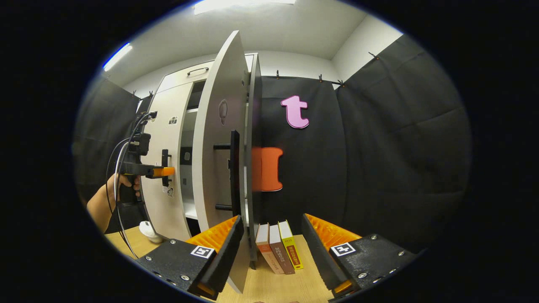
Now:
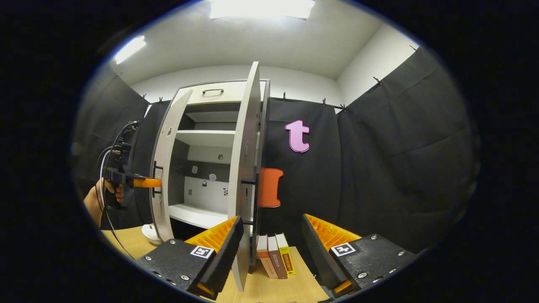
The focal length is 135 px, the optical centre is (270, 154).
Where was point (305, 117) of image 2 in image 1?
[301, 93]
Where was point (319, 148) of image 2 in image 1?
[320, 123]
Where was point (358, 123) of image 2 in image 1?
[359, 96]
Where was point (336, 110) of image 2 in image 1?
[334, 86]
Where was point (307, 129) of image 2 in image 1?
[305, 104]
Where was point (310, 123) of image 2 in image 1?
[307, 99]
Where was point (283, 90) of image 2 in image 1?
[276, 69]
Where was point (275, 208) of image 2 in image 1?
[276, 191]
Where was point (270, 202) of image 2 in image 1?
[270, 185]
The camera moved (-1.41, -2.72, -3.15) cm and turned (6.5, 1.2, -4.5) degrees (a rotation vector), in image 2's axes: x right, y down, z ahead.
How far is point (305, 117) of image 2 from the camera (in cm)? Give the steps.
In image 1: (301, 93)
Lens distortion: too large to triangulate
Estimated depth: about 47.0 cm
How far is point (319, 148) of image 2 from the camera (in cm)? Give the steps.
In image 1: (320, 123)
Lens distortion: too large to triangulate
Estimated depth: about 44.6 cm
